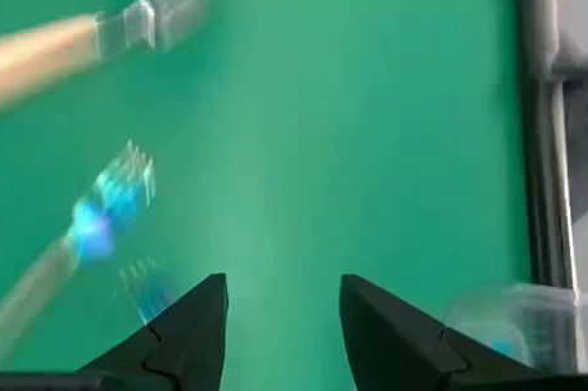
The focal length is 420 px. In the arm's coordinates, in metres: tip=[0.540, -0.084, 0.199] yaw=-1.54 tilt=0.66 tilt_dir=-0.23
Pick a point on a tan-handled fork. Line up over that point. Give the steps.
Tan-handled fork: pixel (22, 62)
Going straight down, the gripper lands at: (202, 321)
Gap right in the picture ≈ -0.140 m
Gap up in the picture ≈ 0.183 m
Picture right, in the arm's axes = (cos(yaw), sin(yaw)) = (cos(-1.54), sin(-1.54)) = (0.031, -1.000)
Picture up, in the arm's axes = (-sin(yaw), cos(yaw)) = (1.000, 0.031)
Move = gap right * picture right + gap up * picture up = -0.140 * (0.031, -1.000) + 0.183 * (1.000, 0.031) = (0.179, 0.146) m
Goal = tip + move = (0.540, -0.084) + (0.179, 0.146) = (0.719, 0.062) m
Distance to move = sqrt(0.179^2 + 0.146^2) = 0.231 m
Lined up before moving (within 0.02 m)? 0.231 >= 0.02, so no
